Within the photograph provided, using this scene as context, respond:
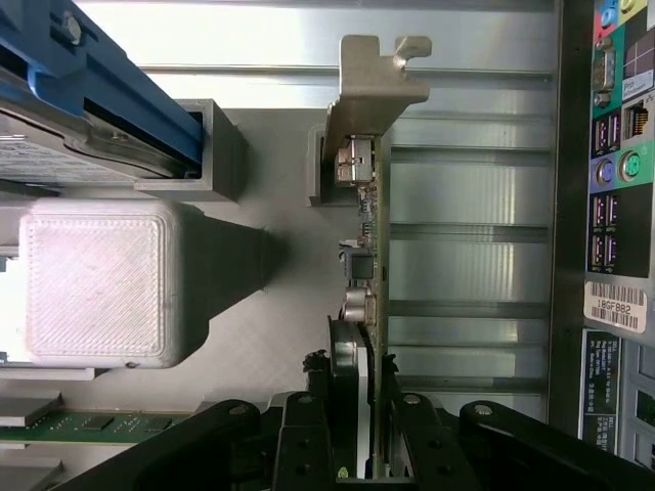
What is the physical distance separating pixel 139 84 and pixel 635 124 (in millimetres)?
185

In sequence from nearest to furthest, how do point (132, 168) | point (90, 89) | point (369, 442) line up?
point (90, 89)
point (369, 442)
point (132, 168)

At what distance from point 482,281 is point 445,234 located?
0.031 metres

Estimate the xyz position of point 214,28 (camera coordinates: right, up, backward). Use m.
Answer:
(-0.059, 0.116, -0.209)

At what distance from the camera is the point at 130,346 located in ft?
0.213

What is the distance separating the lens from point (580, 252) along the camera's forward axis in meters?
0.191

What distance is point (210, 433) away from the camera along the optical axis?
0.091m

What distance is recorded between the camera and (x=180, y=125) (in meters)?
0.145

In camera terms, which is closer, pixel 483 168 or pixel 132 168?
pixel 132 168

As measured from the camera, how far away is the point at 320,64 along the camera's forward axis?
208mm

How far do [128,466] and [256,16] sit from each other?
0.687 feet

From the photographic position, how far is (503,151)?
0.679ft

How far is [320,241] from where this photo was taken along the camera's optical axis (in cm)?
20.5

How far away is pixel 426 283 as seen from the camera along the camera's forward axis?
0.689 feet

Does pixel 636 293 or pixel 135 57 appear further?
pixel 135 57

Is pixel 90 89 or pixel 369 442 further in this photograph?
pixel 369 442

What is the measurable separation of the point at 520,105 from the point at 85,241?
0.211 meters

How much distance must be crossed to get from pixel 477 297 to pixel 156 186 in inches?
6.42

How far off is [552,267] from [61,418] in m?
0.252

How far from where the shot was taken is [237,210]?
205 millimetres

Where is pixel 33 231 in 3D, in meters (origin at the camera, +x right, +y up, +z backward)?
(-0.048, 0.003, -0.065)

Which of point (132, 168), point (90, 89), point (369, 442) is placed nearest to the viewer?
point (90, 89)

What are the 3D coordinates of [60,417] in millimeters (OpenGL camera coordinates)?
(-132, -83, -198)
